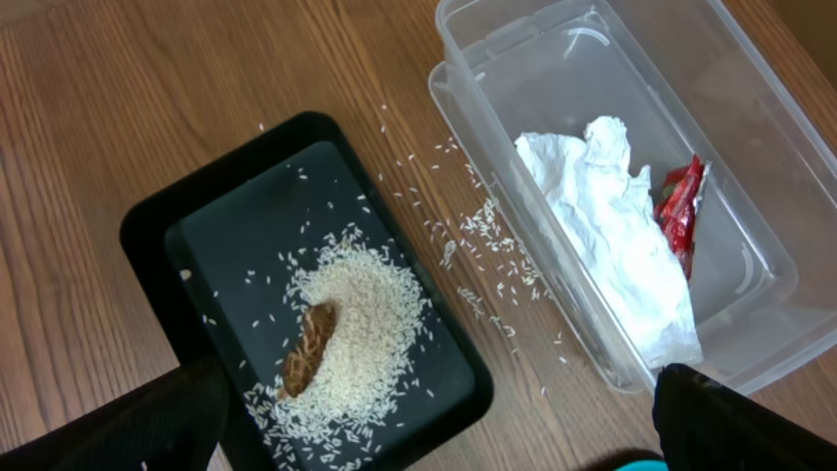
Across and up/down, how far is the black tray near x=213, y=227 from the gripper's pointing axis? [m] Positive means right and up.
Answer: (-0.194, -0.096)
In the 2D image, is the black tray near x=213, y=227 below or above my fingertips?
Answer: above
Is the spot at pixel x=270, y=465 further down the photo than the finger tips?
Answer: yes
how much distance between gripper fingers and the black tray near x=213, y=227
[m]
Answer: 0.343
